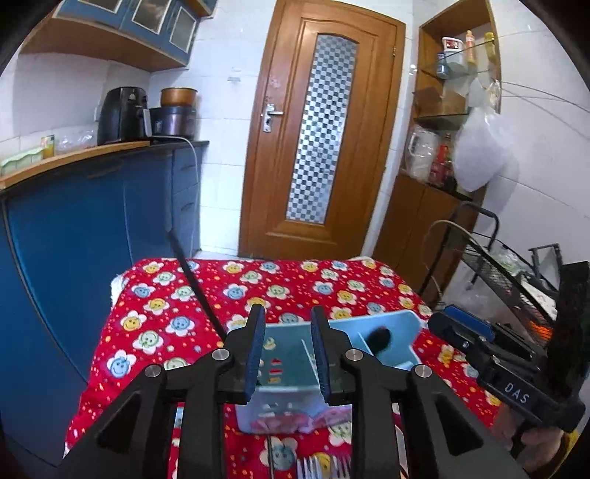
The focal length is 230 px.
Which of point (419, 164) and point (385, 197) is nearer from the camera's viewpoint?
point (419, 164)

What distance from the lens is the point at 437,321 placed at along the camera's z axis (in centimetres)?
14.4

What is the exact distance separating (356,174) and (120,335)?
141.4 cm

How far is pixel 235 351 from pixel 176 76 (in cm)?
167.7

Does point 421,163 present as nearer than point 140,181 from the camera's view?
No

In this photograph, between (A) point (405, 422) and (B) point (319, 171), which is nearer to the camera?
(A) point (405, 422)

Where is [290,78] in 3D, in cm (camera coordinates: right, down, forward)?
(-0.1, -102.3, 105.6)

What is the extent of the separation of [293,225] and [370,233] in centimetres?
53.2

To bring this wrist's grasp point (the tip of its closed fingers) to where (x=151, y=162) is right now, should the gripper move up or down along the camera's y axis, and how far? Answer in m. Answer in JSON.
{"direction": "up", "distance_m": 0.401}

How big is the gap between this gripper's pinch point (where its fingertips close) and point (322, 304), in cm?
25.6

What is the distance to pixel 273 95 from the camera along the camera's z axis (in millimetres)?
1106

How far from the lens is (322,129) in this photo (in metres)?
1.217

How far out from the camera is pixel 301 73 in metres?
1.039

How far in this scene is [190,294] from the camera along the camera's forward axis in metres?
0.340

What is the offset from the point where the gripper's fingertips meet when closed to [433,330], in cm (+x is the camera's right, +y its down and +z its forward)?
(11.2, 2.6, 1.5)

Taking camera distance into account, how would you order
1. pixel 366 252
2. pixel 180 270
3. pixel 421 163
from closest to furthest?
pixel 180 270 → pixel 421 163 → pixel 366 252

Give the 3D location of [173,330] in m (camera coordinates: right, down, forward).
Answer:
(-0.158, 0.106, 0.267)

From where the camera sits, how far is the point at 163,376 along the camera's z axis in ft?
0.202

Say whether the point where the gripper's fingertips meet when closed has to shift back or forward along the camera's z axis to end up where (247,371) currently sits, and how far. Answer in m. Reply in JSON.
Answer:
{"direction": "back", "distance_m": 0.057}

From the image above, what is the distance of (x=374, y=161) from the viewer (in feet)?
4.226

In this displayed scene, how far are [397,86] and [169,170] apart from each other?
141.7 cm

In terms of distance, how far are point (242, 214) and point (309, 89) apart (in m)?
0.912

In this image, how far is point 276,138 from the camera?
1233mm

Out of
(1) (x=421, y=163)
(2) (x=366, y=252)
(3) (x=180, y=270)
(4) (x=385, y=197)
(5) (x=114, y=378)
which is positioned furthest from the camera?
(2) (x=366, y=252)

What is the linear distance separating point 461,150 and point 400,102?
898 mm

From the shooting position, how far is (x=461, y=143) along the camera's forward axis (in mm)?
488

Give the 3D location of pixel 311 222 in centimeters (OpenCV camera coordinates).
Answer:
(14.2, -19.9, 149.6)
